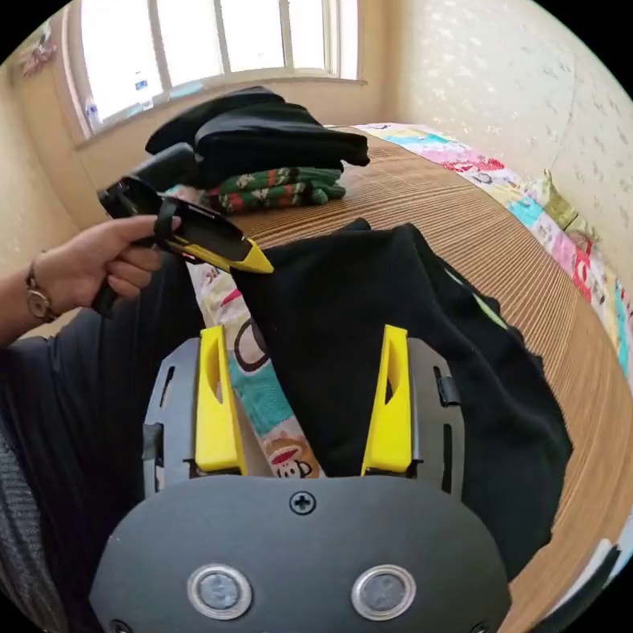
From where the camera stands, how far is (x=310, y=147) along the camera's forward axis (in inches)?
17.43

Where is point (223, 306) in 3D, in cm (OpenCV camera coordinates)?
(-16.1, -1.9, 36.6)

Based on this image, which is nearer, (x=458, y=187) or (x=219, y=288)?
(x=219, y=288)

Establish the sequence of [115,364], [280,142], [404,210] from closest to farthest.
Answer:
[115,364] → [280,142] → [404,210]

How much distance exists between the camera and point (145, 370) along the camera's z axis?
0.312 m

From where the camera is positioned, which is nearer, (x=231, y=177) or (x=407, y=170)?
(x=231, y=177)

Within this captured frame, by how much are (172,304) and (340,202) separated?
0.483 meters

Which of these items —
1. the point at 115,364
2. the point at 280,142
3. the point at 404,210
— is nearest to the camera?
the point at 115,364

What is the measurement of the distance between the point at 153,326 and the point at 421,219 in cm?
67.7

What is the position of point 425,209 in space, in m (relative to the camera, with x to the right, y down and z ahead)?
(0.322, -0.314, 0.577)

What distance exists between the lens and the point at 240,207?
483 mm

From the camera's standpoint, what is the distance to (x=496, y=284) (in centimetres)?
43.0

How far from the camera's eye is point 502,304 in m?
0.398

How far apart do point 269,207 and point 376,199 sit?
0.301 m

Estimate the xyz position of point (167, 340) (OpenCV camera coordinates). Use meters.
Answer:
(-0.275, 0.041, 0.357)

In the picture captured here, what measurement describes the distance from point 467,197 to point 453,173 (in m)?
0.260

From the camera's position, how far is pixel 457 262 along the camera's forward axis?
1.496ft

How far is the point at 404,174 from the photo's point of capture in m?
0.723

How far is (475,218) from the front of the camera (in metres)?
0.591

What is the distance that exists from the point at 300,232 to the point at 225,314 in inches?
9.76

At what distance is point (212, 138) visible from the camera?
346mm

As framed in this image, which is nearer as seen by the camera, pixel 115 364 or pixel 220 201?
pixel 115 364

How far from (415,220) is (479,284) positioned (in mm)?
233
